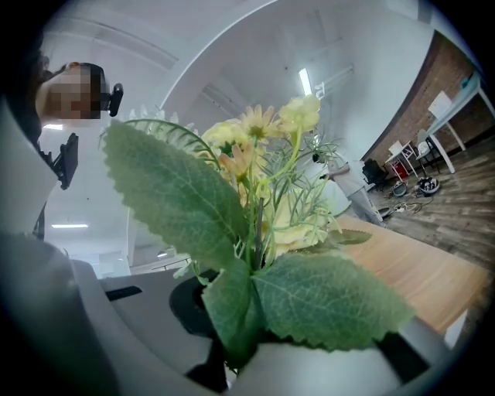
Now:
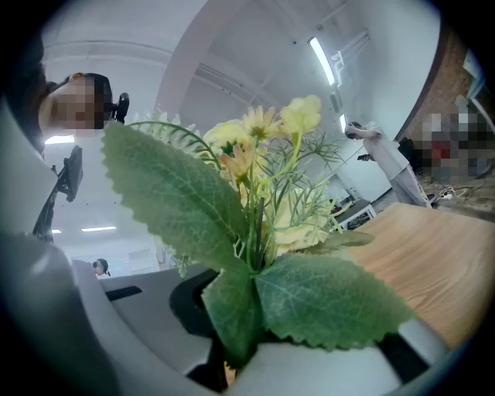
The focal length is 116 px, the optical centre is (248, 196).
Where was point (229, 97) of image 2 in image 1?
[217, 109]
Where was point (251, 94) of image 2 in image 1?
[238, 110]
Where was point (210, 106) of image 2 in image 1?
[199, 115]
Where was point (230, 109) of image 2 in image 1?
[217, 120]
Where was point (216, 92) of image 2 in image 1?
[206, 103]
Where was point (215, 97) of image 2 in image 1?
[205, 108]
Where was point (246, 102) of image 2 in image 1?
[232, 116]
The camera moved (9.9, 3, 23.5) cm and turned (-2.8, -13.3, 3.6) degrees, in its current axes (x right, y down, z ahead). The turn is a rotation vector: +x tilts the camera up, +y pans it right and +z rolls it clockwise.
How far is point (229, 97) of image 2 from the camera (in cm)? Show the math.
Match in image 1: (217, 109)
Lens distortion: too large to triangulate
Depth by eye ≈ 180.2 cm
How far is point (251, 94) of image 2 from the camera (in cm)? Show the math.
Match in image 1: (238, 110)
Lens distortion: too large to triangulate
Depth by eye ≈ 189.7 cm
